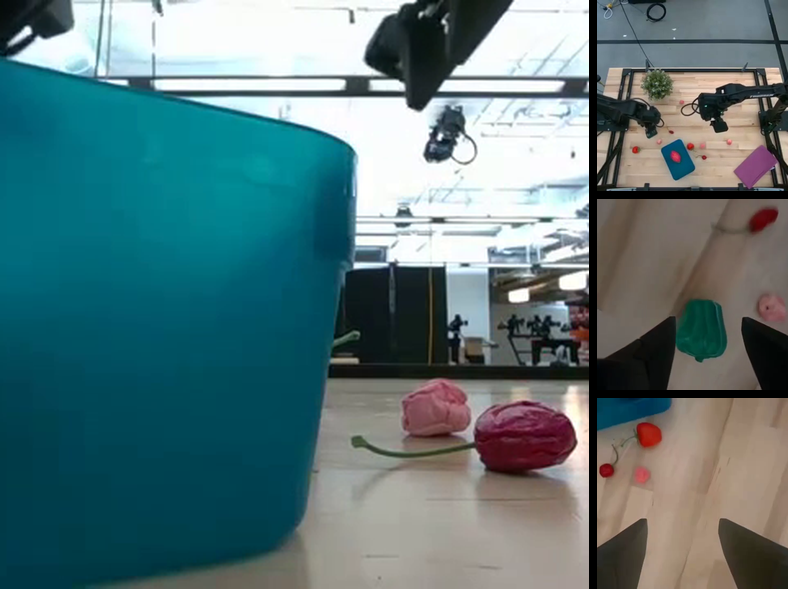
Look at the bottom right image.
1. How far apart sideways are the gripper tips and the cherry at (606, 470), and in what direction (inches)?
Left: 4.9 in
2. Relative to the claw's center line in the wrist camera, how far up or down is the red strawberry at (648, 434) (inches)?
Up: 1.9 in
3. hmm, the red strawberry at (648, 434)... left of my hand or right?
Left
